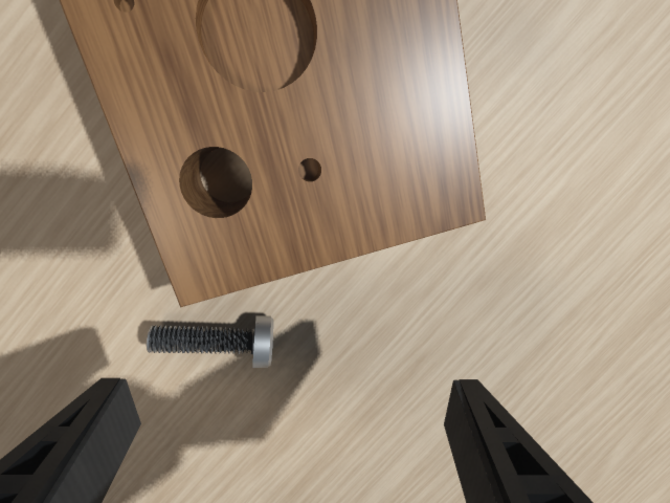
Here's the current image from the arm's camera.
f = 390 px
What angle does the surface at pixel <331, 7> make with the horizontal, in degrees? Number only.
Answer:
0
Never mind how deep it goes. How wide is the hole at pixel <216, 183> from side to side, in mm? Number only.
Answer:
19
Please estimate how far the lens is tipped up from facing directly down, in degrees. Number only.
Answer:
18
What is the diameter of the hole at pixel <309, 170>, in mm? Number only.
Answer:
7
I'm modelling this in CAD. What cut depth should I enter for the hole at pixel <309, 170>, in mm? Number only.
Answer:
8
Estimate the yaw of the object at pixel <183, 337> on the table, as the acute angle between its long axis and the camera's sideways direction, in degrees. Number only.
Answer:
6
